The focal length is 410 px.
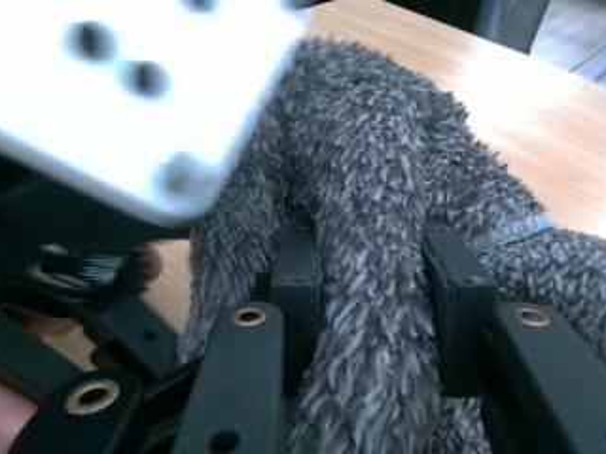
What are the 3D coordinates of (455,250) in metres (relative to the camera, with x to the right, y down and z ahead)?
(0.031, 0.005, 0.082)

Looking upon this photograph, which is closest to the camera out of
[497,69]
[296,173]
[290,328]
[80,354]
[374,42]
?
[290,328]

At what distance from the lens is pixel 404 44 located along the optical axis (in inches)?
18.67

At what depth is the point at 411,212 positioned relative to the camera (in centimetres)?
8.8

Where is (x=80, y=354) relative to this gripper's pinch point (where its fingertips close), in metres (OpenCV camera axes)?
(-0.125, 0.054, 0.095)

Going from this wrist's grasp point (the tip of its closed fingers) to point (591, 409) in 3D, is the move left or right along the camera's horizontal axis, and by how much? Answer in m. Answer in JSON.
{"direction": "right", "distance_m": 0.019}

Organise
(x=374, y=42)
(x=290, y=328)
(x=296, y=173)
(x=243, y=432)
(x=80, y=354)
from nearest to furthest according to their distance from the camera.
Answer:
(x=243, y=432)
(x=290, y=328)
(x=296, y=173)
(x=80, y=354)
(x=374, y=42)

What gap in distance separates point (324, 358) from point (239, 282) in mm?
28

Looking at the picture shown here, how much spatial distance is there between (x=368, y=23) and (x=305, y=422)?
54.5 centimetres

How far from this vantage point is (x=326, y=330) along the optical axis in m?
0.074

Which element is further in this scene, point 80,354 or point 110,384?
point 80,354

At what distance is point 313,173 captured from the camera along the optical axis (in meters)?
0.093

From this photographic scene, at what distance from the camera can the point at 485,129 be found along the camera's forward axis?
0.351m

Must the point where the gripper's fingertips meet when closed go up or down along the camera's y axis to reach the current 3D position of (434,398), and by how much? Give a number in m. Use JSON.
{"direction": "down", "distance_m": 0.021}

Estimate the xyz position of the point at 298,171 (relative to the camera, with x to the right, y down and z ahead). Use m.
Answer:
(-0.001, -0.013, 0.097)

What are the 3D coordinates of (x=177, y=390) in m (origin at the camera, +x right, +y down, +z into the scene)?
(-0.020, 0.026, 0.067)

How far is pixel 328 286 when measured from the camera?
79mm

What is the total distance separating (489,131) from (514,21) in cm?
178.0

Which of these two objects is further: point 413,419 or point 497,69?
point 497,69

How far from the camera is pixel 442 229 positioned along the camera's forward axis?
92 mm

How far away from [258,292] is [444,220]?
47 millimetres

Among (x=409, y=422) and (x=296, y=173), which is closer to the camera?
(x=409, y=422)

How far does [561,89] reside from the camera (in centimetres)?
40.3

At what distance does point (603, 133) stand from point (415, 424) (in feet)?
1.294

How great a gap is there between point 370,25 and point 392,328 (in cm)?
52.5

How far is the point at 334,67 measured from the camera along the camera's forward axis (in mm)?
116

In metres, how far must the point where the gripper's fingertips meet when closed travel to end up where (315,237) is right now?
0.027
